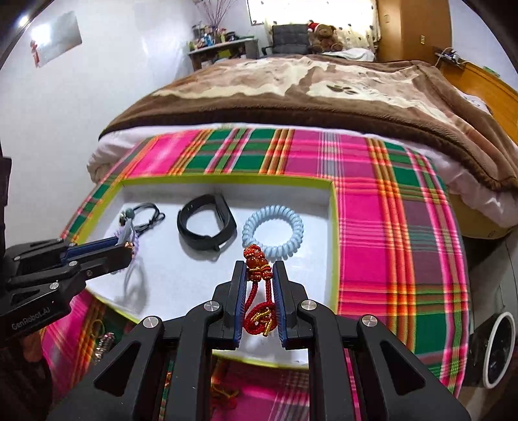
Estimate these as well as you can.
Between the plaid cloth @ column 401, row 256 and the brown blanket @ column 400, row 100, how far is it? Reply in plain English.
The distance is about 779 millimeters.
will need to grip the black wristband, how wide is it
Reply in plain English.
I'd put it at 50 millimeters.
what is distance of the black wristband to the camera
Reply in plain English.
Close to 166 millimeters.
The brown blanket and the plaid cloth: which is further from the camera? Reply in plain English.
the brown blanket
